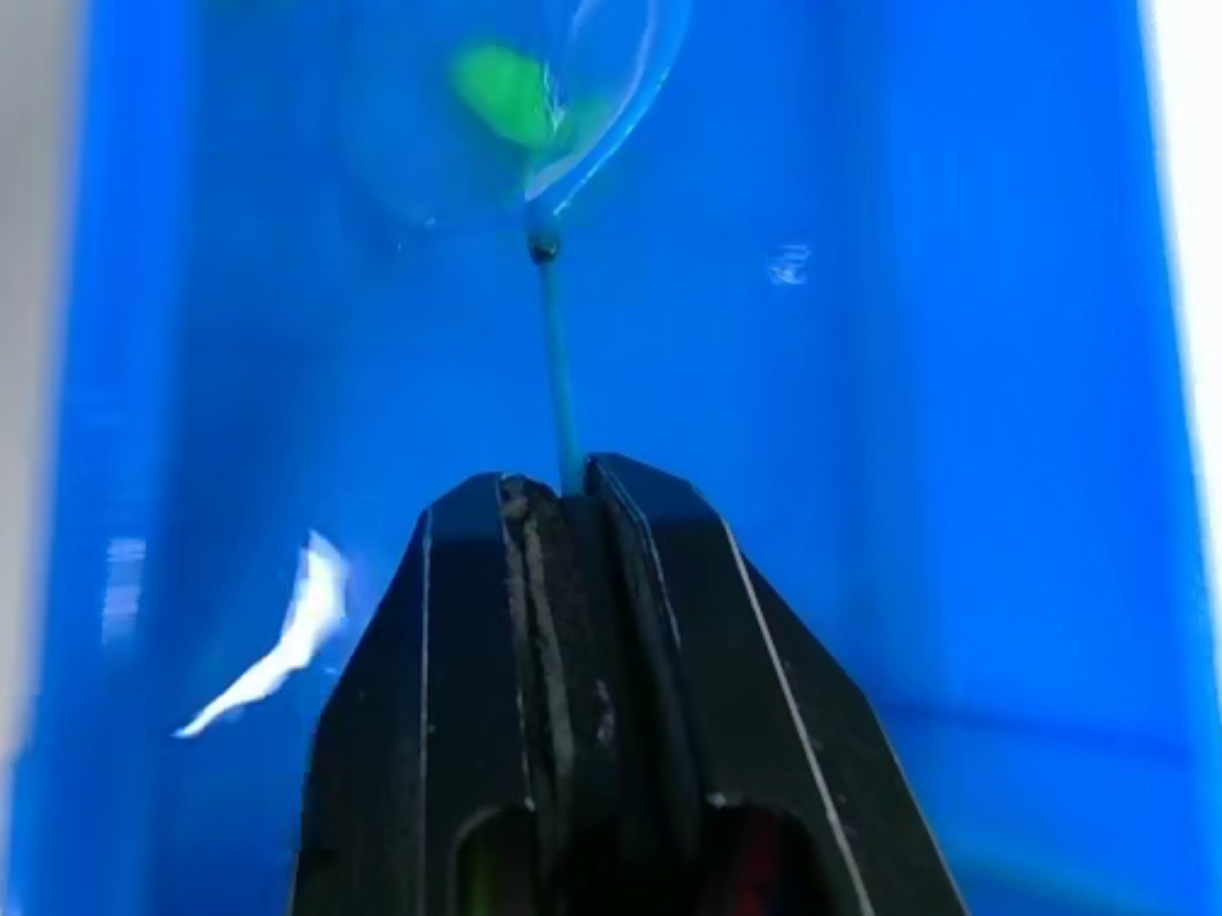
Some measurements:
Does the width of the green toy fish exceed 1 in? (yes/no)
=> No
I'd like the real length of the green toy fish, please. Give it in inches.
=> 0.9 in
